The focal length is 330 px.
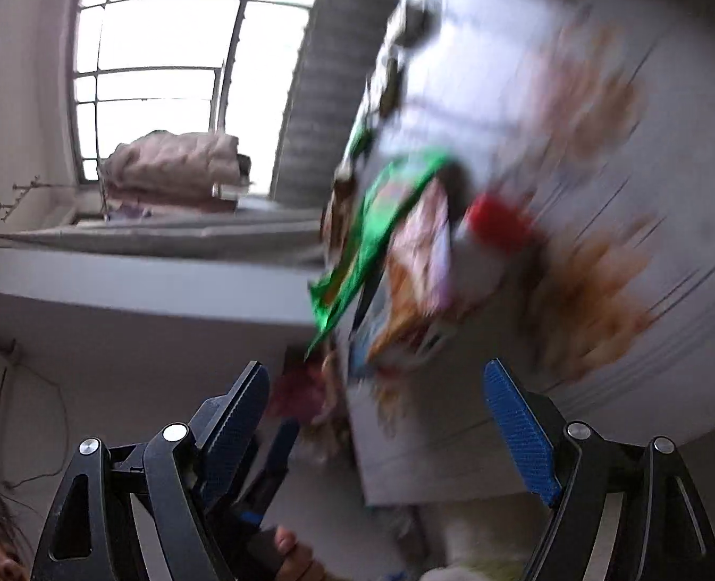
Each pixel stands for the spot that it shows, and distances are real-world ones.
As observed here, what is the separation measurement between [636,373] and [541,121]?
0.387 feet

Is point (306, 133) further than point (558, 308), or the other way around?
point (306, 133)

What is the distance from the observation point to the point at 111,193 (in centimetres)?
166.1

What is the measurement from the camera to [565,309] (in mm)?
114

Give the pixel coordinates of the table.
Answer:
[689,199]

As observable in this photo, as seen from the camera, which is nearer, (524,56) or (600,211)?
(600,211)

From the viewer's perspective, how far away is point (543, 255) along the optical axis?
12.8cm

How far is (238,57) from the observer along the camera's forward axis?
1.571 metres

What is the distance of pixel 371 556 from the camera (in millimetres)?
1049

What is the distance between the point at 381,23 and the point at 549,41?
2.006 metres

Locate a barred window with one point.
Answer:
(157, 66)

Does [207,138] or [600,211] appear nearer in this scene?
[600,211]

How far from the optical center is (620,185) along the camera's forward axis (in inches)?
3.36

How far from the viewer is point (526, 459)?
70mm

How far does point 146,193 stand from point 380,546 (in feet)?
7.692

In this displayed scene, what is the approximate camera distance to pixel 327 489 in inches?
48.88

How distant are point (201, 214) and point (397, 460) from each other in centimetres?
206.7

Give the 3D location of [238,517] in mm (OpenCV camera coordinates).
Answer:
(-111, 205, 229)

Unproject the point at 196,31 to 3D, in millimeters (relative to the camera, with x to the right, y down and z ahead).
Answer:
(-1120, -1721, 1469)
